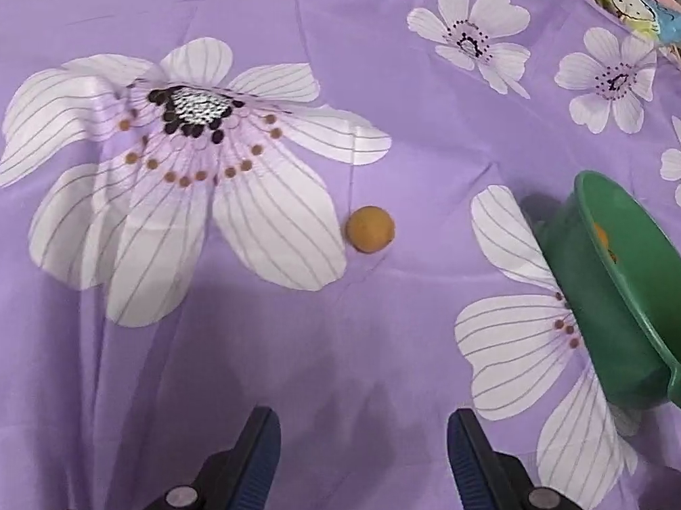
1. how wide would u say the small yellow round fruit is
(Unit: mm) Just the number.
26
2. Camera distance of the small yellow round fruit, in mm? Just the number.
216
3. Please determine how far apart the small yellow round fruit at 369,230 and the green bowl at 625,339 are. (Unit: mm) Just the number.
167
